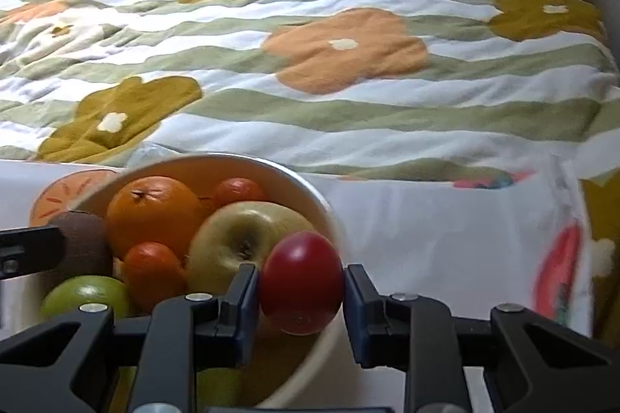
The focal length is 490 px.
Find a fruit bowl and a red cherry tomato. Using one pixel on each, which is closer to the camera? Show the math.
Fruit bowl: at (285, 364), depth ≈ 22.2 cm
Red cherry tomato: at (299, 284), depth ≈ 13.1 cm
Compare the depths: 13.1 < 22.2
Closer to the camera: red cherry tomato
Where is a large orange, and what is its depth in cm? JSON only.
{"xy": [155, 209], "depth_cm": 26.8}
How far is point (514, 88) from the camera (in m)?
0.660
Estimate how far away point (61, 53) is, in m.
1.001
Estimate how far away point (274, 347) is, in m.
0.230
